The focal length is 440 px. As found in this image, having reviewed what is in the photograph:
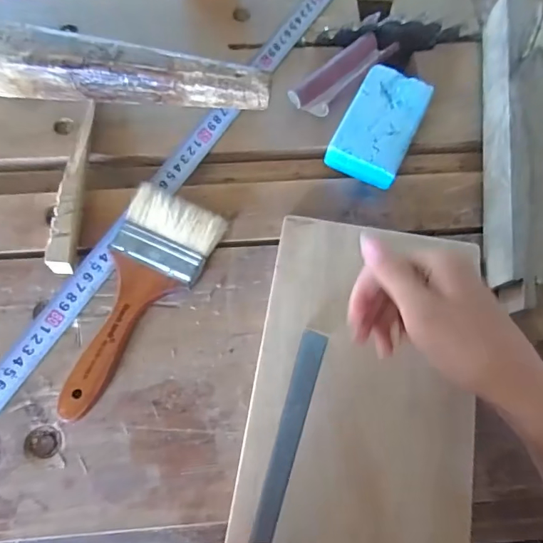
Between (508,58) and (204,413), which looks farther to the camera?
(508,58)

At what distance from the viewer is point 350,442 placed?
0.309 metres

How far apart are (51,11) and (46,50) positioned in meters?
0.114

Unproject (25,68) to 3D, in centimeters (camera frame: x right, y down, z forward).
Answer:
(-20.0, -16.5, 35.8)

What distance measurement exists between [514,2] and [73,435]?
0.523 metres

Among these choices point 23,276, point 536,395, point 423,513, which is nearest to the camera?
point 536,395

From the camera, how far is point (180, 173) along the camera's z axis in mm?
386

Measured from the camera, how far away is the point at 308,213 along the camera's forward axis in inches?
15.01

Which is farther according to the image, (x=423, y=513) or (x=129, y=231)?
(x=129, y=231)

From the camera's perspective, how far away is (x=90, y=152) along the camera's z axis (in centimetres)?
38.7

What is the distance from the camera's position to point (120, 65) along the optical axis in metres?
0.361

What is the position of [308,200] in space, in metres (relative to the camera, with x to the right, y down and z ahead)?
(0.032, -0.061, 0.386)

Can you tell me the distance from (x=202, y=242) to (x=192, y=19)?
9.66 inches

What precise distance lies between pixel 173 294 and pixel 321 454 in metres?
0.162

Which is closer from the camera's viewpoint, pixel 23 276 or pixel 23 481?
pixel 23 481

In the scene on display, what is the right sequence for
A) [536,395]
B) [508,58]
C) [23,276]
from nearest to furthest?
[536,395]
[23,276]
[508,58]

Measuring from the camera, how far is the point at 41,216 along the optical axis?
36.4 centimetres

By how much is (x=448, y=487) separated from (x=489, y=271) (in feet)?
0.540

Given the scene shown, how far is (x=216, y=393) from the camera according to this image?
0.328m

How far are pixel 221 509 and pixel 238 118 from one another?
323 mm

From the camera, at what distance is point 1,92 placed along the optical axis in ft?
1.271

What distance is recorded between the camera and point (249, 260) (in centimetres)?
36.6

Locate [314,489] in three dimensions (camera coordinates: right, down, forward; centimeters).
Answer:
(2.9, 14.9, 30.0)
